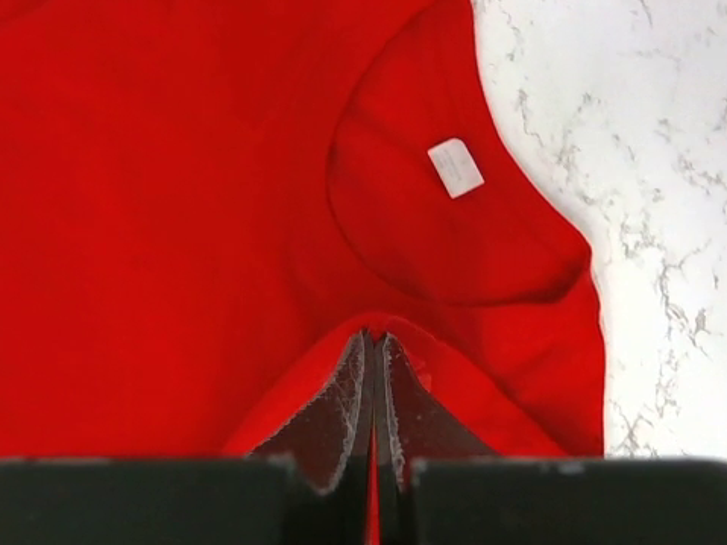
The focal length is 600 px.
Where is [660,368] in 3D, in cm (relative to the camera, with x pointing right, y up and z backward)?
(15.5, -5.0, -30.2)

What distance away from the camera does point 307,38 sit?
0.918 ft

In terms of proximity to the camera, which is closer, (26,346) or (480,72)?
(480,72)

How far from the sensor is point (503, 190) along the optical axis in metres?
0.287

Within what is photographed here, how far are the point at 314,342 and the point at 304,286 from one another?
0.098 ft

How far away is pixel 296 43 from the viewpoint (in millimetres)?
280

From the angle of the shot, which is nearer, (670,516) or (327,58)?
(670,516)

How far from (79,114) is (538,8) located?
22.7 centimetres

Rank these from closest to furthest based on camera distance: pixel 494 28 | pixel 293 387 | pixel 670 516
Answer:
pixel 670 516 → pixel 494 28 → pixel 293 387

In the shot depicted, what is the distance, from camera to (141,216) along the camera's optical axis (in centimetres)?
30.0

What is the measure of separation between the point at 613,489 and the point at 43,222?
1.065 ft

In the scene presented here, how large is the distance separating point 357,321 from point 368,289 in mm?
17

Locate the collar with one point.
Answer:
(401,336)

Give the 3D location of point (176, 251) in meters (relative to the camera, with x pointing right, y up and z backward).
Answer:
(-0.094, 0.011, -0.302)

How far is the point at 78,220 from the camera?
30.2cm

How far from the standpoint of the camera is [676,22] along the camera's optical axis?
273 mm

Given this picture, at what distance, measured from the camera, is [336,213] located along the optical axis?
29.5 centimetres

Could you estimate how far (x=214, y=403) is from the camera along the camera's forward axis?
1.038ft
